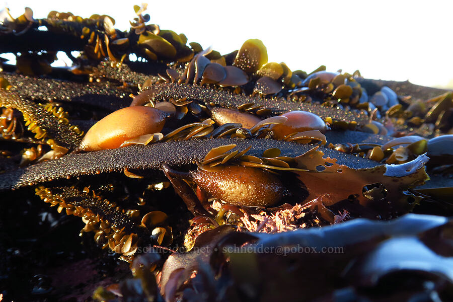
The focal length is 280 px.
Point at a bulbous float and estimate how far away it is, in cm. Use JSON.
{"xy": [241, 185], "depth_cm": 12.6}
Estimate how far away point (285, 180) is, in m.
0.14
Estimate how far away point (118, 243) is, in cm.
13.6
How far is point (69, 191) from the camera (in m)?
0.14
